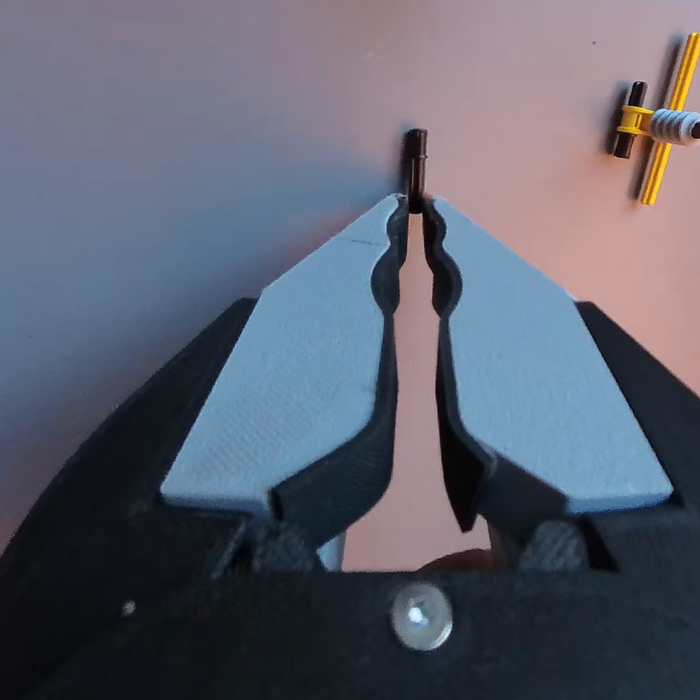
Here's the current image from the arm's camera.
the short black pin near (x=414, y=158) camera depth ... 0.14 meters.
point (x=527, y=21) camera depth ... 0.13 meters.
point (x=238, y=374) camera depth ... 0.09 meters.
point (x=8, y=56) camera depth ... 0.12 meters.
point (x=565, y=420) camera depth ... 0.07 meters.
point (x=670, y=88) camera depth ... 0.15 meters.
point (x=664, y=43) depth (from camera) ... 0.14 meters.
